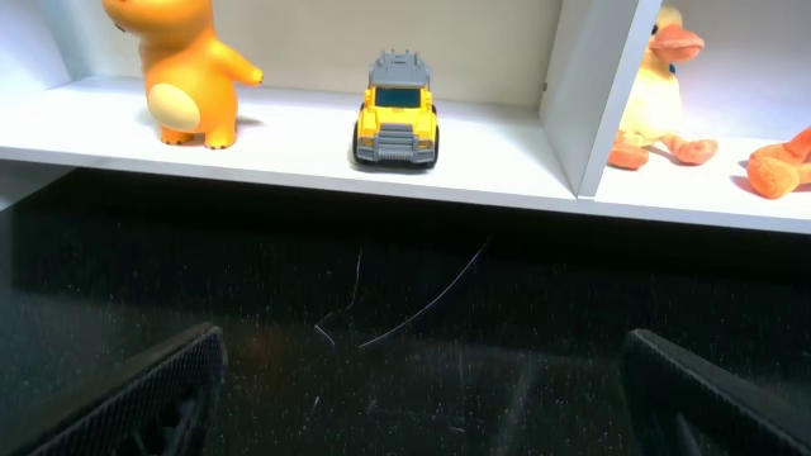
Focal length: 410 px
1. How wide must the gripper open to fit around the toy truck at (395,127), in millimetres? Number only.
53
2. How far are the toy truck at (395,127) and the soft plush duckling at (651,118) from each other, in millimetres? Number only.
214
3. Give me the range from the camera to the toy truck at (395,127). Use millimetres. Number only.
286
